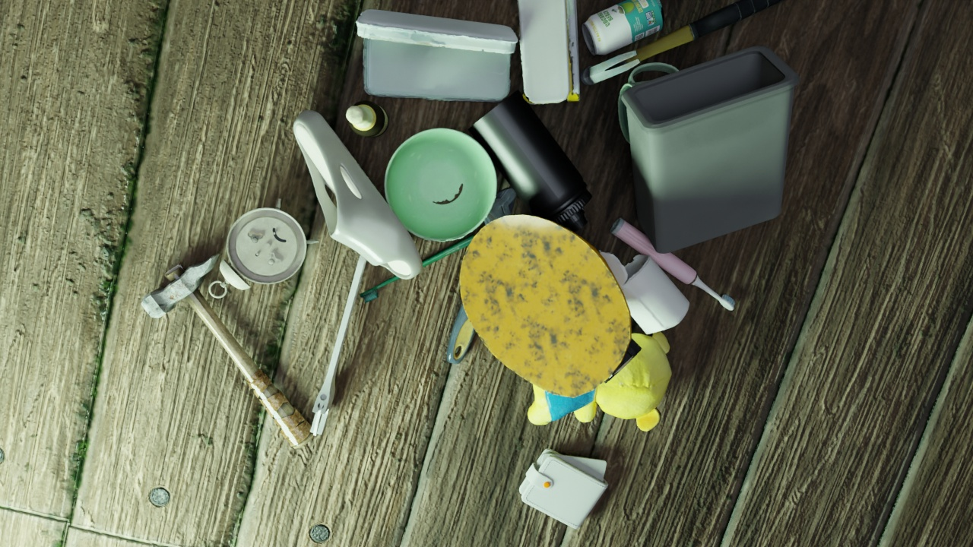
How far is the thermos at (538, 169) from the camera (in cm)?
95.9
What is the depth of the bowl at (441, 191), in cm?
96.2
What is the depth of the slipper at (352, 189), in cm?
93.8
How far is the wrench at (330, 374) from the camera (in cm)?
101.0
